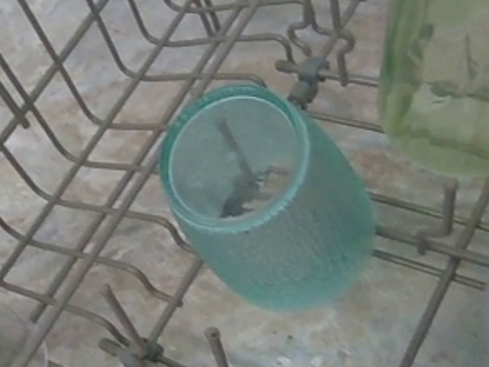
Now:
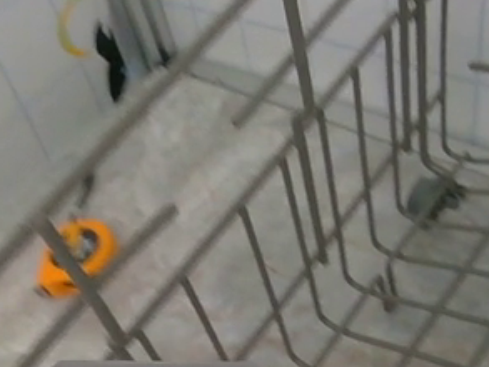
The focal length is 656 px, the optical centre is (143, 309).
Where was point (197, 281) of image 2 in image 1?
[52, 53]
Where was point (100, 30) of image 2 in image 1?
out of view
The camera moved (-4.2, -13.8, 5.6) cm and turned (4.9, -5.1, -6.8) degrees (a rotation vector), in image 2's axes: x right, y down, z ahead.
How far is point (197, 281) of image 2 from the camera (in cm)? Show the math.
In image 1: (52, 53)
Lens distortion: small
Without the rotation = (52, 53) rotated by (-4.9, 5.1, 6.8) degrees = (139, 112)
Parallax in y = 112 − 281 = -169 px
Pixels from centre = 112 − 309 = -197 px
Depth = (focal length × move down − pixels from centre × move ahead) / parallax = (656 × (-13.8) − (-197) × 5.6) / (-169) = (-9052.8 − (-1103.2)) / (-169) = -7949.6 / (-169) = 47.0 cm
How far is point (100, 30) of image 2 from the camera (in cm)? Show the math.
In image 1: out of view, so can't triangulate
Depth ≈ 64.3 cm
